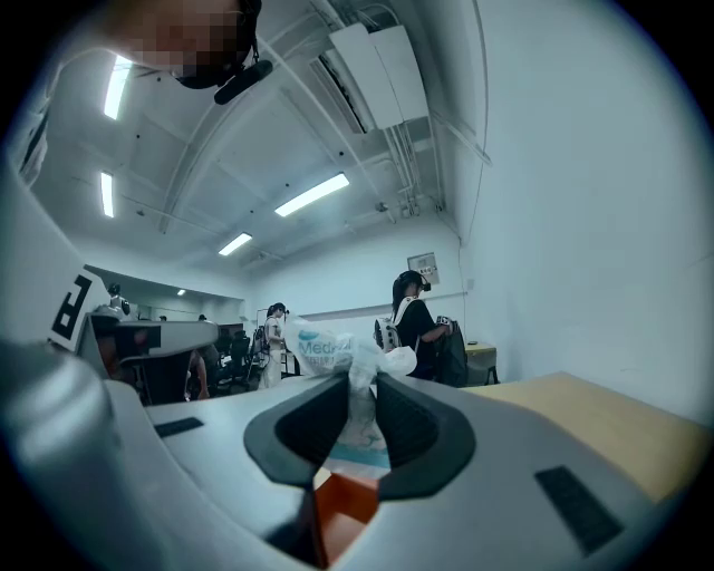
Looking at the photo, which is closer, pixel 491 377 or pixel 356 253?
pixel 491 377

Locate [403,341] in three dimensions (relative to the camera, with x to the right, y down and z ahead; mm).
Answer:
(299, 370, 1118)

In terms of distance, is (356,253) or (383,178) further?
(356,253)

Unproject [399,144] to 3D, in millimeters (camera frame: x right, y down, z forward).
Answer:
(487, -1764, 1660)

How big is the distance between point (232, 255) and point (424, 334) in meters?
5.428

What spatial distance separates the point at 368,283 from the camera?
10.167 feet

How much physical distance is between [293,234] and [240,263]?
244.1 cm

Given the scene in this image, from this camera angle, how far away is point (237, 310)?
4.899 metres

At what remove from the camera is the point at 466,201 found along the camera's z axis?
162.5 centimetres

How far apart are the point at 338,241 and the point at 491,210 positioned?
2912 mm

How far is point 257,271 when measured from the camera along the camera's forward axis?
4744 mm

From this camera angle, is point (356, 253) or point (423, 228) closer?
point (423, 228)

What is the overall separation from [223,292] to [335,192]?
4185mm

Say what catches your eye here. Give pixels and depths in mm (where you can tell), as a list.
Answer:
- backpack [386, 332]: 1096 mm
- tan table [602, 412]
- orange box [341, 512]

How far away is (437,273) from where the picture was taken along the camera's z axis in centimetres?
258.6

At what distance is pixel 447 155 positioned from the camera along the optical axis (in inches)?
63.83

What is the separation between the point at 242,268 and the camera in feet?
15.163

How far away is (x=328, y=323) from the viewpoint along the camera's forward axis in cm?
343.7
